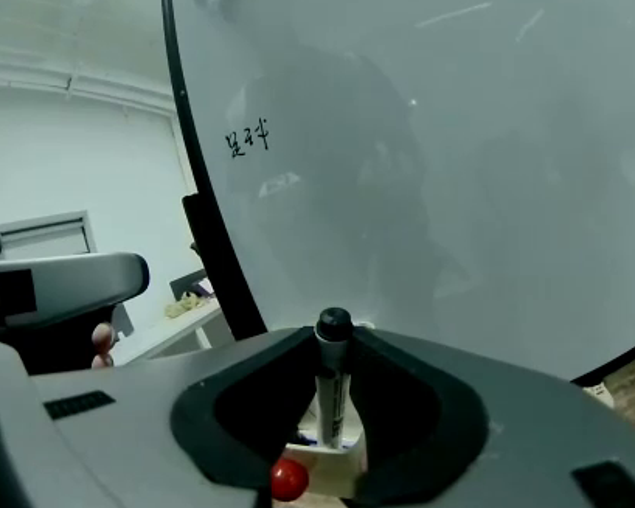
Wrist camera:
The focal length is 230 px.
Measure the spot at 138,142 to the whiteboard marker near 331,393, straight line. [cm] Answer in JSON.

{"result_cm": 300.7}

How much extra depth does the spot at 143,212 have over the spot at 306,59 in cm? Answer in JSON.

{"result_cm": 184.6}

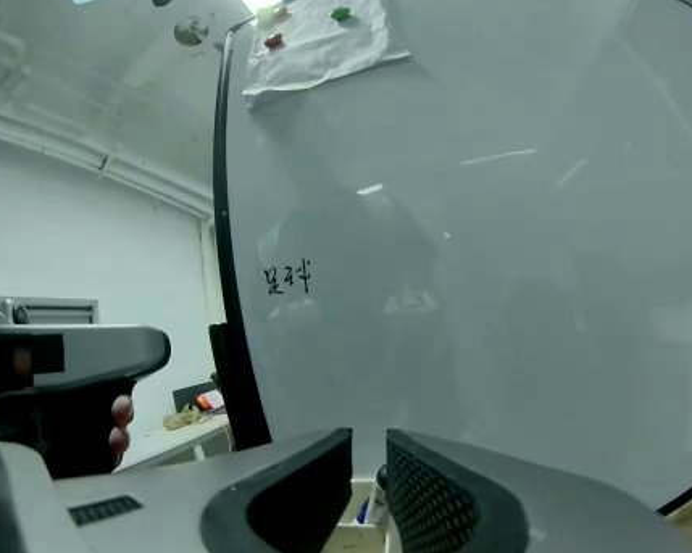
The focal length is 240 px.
Measure the spot at 558,371 to the spot at 436,97, straight line. [cm] Answer in JSON.

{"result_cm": 26.9}

How much extra depth does the spot at 392,136 have over the spot at 499,379 in cm? Answer in JSON.

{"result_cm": 5.9}

